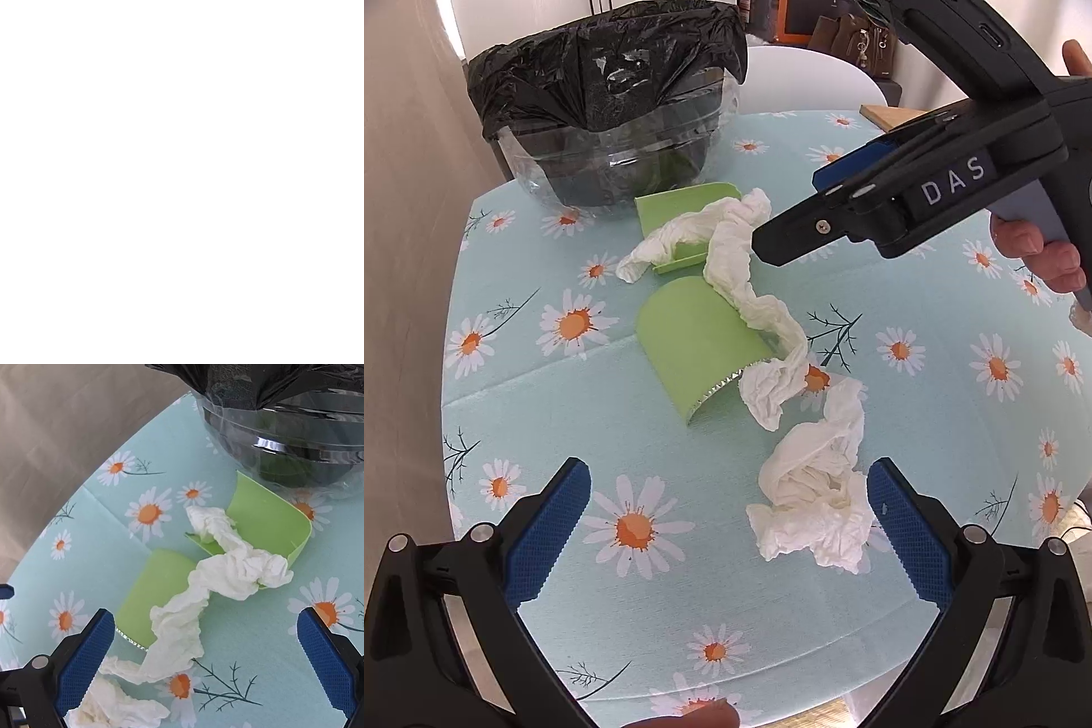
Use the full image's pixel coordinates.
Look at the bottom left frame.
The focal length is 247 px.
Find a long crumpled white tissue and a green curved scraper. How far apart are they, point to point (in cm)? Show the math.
Long crumpled white tissue: pixel (200, 598), depth: about 15.6 cm
Green curved scraper: pixel (152, 593), depth: about 18.8 cm
Offset across the image: about 3.8 cm
Depth offset = 18.8 - 15.6 = 3.2 cm
Distance = sqrt(offset across the image^2 + depth offset^2) = sqrt(3.8^2 + 3.2^2) = 5.0 cm
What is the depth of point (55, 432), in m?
0.403
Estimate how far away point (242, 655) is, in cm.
18.0
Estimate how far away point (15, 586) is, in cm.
27.4
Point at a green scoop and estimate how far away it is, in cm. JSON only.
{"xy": [267, 518], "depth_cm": 19.9}
